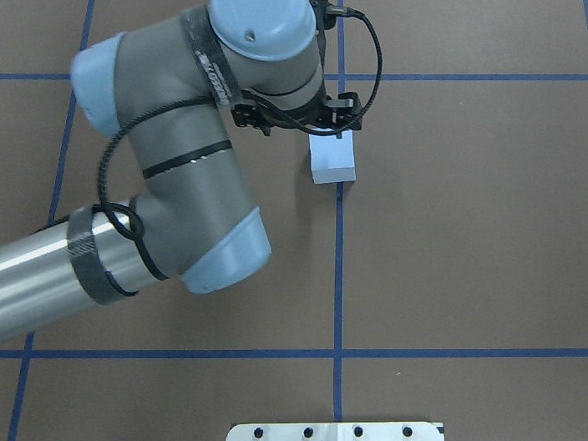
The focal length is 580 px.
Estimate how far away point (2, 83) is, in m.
0.892
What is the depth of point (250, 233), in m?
0.467
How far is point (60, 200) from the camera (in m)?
0.824
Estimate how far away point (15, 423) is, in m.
0.719
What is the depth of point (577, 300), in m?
0.787
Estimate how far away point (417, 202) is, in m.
0.828
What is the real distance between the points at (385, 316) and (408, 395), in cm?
10.1
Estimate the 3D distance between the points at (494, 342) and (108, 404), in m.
0.496
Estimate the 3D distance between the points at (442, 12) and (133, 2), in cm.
49.7
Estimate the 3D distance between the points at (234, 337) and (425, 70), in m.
0.475
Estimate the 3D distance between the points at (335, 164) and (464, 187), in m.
0.195
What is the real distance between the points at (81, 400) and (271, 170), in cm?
37.9
